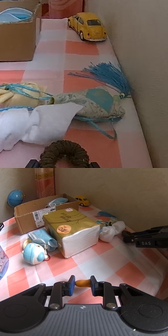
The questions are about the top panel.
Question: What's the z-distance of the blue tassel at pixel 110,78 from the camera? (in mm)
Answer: I'd estimate 285mm.

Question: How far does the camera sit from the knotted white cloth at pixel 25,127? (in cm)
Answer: Estimated at 16.4cm.

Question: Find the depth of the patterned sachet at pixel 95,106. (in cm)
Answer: I'd estimate 20.8cm.

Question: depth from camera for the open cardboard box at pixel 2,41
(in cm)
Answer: Close to 29.1cm.

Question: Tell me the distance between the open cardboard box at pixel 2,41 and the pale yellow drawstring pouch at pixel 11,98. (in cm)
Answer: I get 12.2cm.

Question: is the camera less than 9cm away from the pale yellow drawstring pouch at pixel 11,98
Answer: no

